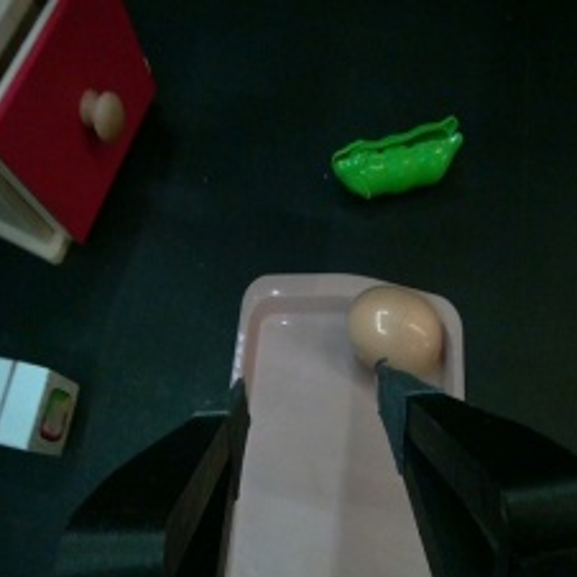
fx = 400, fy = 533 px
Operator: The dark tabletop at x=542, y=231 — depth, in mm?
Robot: Roughly 297 mm.
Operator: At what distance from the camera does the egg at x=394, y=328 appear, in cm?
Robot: 24.2 cm, roughly.
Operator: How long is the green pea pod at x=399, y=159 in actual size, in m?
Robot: Around 0.089 m, longest side.
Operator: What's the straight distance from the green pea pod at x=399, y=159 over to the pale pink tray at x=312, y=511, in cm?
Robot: Around 19.4 cm, point to point.
